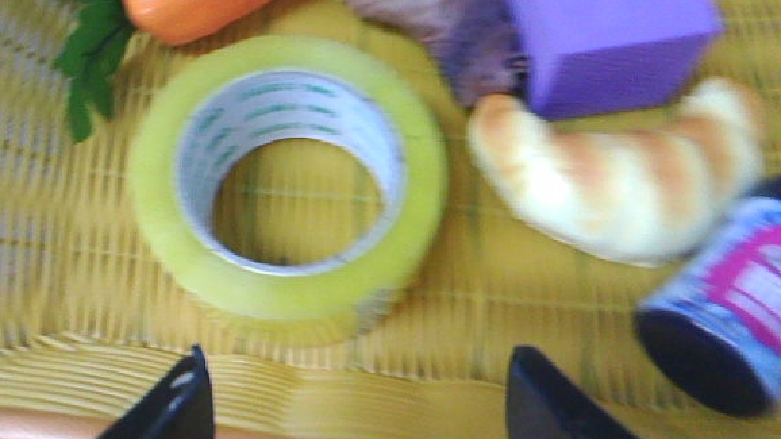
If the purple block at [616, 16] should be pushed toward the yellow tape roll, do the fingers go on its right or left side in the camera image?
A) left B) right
B) right

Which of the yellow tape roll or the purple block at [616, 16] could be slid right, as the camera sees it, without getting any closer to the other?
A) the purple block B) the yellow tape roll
A) the purple block

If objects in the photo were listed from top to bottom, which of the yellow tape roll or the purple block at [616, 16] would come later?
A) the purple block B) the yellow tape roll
B) the yellow tape roll

